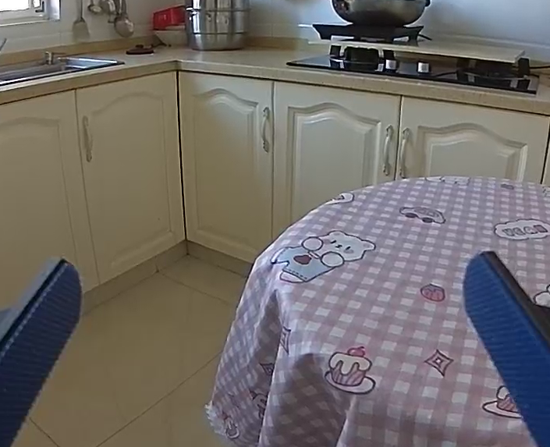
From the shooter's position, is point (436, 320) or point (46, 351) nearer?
point (46, 351)

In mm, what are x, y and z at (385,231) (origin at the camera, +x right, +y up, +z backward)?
(144, -13, -619)

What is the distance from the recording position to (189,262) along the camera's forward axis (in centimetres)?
189.7

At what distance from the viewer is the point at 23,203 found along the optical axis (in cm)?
123.6

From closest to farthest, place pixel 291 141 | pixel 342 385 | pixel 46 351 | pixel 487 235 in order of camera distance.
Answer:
pixel 46 351
pixel 342 385
pixel 487 235
pixel 291 141

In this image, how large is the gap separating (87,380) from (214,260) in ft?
2.432

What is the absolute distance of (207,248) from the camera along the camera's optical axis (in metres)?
1.853

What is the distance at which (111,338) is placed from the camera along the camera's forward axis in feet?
4.761

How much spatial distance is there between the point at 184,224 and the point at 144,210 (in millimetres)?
233

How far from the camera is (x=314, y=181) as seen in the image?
57.73 inches

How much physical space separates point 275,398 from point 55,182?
108.9cm

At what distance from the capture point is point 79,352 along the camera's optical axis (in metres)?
1.371

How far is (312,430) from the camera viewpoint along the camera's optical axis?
1.566 ft

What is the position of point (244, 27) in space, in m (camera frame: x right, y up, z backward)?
(-0.129, 0.819, -1.896)

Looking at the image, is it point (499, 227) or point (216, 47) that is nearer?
point (499, 227)

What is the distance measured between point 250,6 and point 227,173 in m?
0.836

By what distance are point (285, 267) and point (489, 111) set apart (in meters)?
0.823

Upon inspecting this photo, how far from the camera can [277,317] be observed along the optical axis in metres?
0.532

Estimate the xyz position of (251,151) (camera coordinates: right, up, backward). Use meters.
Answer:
(-0.077, 0.234, -1.559)

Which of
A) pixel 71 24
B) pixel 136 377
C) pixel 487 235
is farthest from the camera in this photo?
pixel 71 24

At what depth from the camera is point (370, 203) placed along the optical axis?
0.701 metres

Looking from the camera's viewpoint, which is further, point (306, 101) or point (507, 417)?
point (306, 101)

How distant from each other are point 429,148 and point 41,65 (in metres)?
1.402
